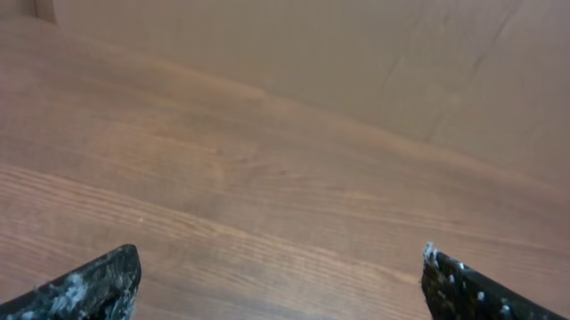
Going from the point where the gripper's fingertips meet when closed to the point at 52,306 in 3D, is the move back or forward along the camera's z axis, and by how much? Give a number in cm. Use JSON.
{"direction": "back", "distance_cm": 3.5}

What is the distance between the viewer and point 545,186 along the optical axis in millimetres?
622

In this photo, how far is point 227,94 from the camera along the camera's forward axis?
1.798 feet

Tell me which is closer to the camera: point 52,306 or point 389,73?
point 52,306

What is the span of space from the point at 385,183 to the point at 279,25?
34.8 centimetres

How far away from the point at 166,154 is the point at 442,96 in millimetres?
532

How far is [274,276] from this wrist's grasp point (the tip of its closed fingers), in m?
0.193

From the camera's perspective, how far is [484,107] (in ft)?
1.925

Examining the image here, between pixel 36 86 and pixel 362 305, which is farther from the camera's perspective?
pixel 36 86

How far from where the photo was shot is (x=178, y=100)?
482mm

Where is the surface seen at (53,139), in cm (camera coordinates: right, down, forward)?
(-27.0, -2.5, 33.4)

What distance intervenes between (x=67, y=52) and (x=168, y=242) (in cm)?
45.9

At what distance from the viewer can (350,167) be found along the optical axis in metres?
0.464

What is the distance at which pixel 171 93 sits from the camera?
49.2 cm

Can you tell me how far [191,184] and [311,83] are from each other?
0.359 metres

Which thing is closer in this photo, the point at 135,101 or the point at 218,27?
the point at 135,101

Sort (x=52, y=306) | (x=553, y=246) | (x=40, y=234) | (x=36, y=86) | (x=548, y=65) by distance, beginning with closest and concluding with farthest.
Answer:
(x=52, y=306)
(x=40, y=234)
(x=36, y=86)
(x=553, y=246)
(x=548, y=65)

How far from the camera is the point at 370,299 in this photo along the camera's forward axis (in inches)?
11.09

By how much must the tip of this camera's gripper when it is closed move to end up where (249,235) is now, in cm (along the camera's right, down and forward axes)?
(-3.7, 4.5, 20.8)

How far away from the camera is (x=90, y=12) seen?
0.566 metres

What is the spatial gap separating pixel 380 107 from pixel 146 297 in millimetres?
540

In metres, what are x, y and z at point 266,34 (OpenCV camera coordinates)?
(-0.037, -0.242, 0.554)

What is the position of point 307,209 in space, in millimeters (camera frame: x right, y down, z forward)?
(27, 61, 359)

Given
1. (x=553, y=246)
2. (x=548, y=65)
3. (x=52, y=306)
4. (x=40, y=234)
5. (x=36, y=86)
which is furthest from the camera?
(x=548, y=65)

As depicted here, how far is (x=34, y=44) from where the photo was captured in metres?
0.500

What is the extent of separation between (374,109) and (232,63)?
312 mm

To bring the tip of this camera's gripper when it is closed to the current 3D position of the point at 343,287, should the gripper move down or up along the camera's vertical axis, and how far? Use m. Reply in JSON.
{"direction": "down", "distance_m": 0.092}
